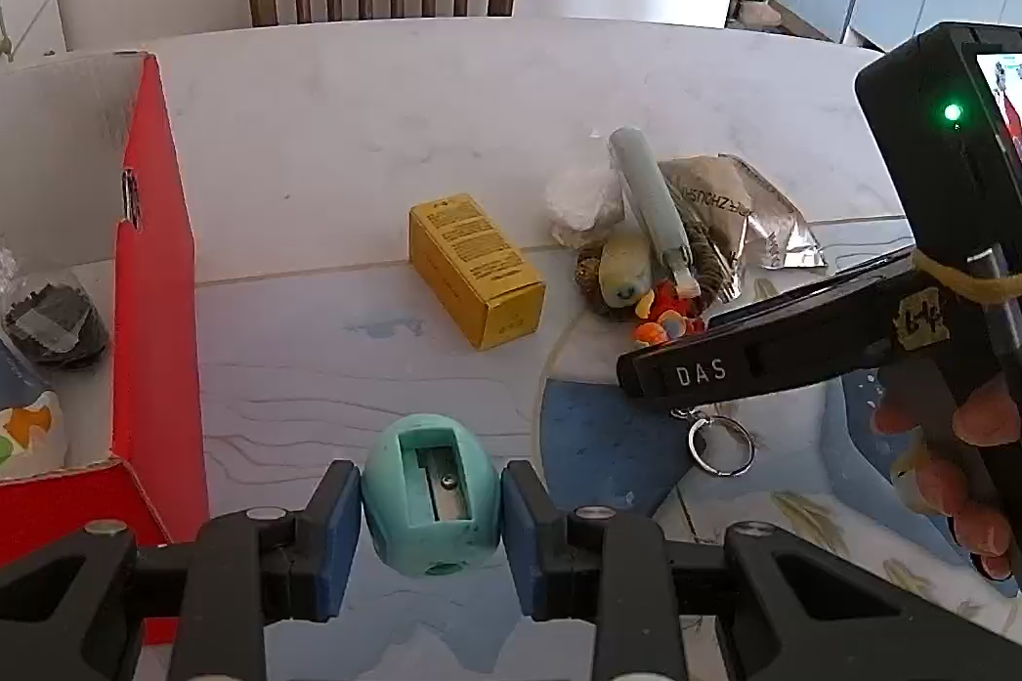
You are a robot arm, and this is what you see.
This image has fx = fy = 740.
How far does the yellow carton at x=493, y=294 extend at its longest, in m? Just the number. 0.075
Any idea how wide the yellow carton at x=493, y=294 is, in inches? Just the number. 1.6
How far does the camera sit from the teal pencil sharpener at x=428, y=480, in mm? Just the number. 145
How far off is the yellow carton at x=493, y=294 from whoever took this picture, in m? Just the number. 0.298
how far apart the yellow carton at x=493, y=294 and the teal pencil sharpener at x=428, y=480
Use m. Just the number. 0.160
